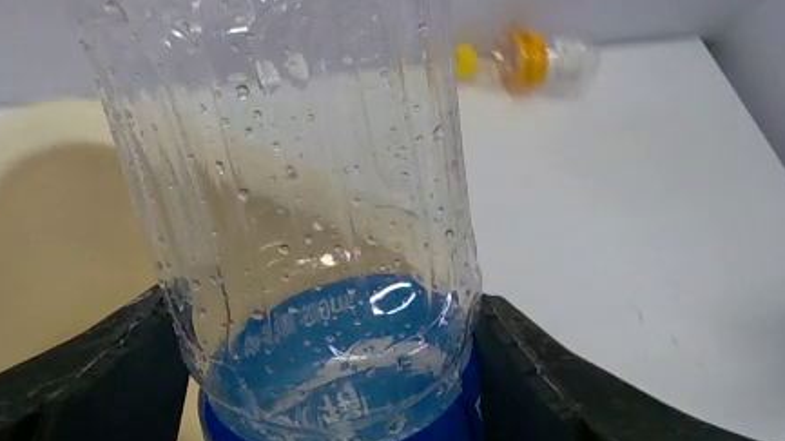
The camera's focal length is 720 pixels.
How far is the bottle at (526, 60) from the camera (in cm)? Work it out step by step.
Real size ≈ 6.1 cm
Opposite edges: (525, 93), (527, 30)
Size in pixels = √((527 - 525)² + (93 - 30)²) = 63 px
Distance = focal length × real size / size in pixels = 720 × 6.1 / 63 = 69.7 cm
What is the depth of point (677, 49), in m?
0.837
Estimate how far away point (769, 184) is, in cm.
77.4
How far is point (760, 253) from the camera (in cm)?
72.0
